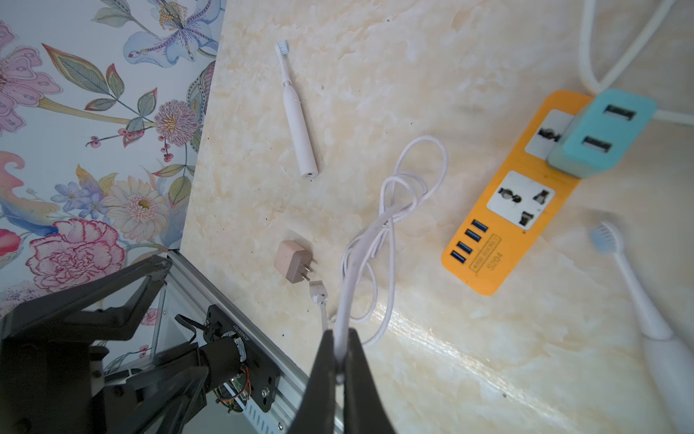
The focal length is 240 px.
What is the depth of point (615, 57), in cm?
18.9
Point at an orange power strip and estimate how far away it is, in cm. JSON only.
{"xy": [526, 193], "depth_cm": 19.1}
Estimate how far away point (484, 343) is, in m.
0.229
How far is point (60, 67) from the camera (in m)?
0.389
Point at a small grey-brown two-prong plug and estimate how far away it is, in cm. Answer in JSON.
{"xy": [292, 258], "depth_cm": 33.0}
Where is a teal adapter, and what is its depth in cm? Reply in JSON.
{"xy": [605, 127], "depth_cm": 13.8}
